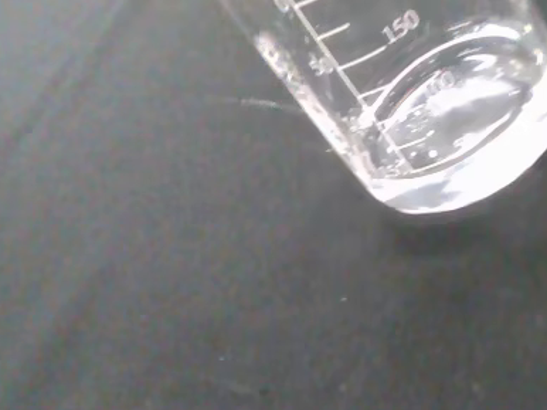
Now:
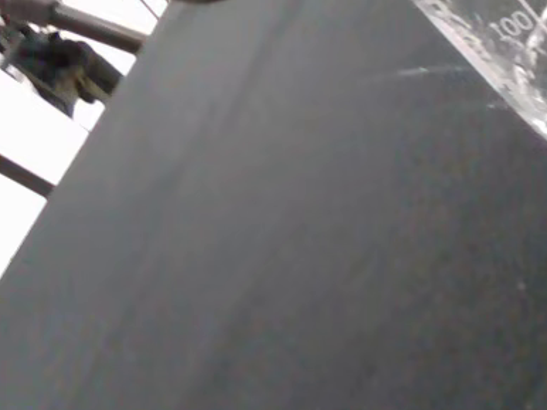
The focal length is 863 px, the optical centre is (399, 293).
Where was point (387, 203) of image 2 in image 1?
[235, 214]
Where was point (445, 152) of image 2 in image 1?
[288, 181]
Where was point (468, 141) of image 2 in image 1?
[308, 176]
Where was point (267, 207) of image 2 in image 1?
[117, 196]
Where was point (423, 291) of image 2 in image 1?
[264, 292]
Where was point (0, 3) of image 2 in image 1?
out of view
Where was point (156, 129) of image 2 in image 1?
out of view
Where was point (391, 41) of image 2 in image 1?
[243, 69]
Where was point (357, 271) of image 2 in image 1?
[207, 268]
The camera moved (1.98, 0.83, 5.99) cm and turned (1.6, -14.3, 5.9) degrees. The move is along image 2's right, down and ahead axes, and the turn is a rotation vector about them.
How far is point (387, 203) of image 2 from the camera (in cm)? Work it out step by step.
Match in image 1: (235, 214)
Lens distortion: small
Without the rotation = (235, 214) rotated by (-1.6, 14.3, -5.9) degrees = (446, 245)
Parallax in x = 446 − 387 = 59 px
Pixels from centre = 446 − 399 = 47 px
Depth = (focal length × move right − pixels from centre × move ahead) ÷ parallax = (863 × 1.98 − 47 × 5.99) ÷ 59 = (1708.74 − 281.53) ÷ 59 = 1427.21 ÷ 59 = 24.2 cm
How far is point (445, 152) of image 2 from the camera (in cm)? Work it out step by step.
Match in image 1: (288, 181)
Lens distortion: small
Without the rotation = (288, 181) rotated by (-1.6, 14.3, -5.9) degrees = (494, 207)
Parallax in y = 207 − 152 = 55 px
Pixels from centre = 207 − 293 = -86 px
Depth = (focal length × move down − pixels from centre × move ahead) ÷ parallax = (863 × 0.83 − (-86) × 5.99) ÷ 55 = (716.29 − (-515.14)) ÷ 55 = 1231.43 ÷ 55 = 22.4 cm
